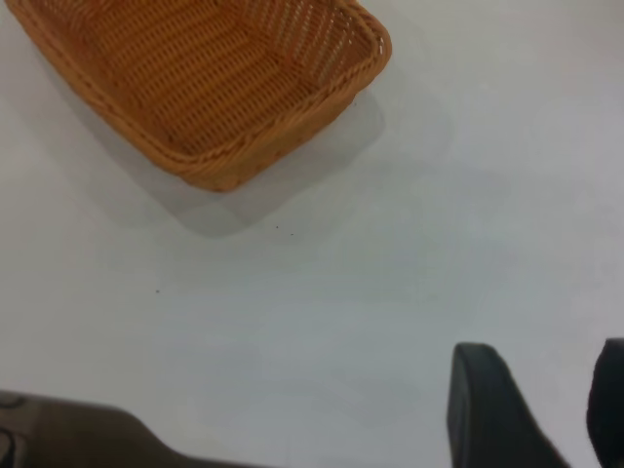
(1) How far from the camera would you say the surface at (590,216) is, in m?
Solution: 0.473 meters or so.
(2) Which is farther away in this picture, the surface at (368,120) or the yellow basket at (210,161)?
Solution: I'd go with the surface at (368,120).
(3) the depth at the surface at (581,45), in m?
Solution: 0.552 meters.
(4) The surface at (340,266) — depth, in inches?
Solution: Roughly 17.8 inches.
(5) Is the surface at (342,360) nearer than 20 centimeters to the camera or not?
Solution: no
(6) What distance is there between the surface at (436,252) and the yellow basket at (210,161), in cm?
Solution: Roughly 19.0 centimeters.
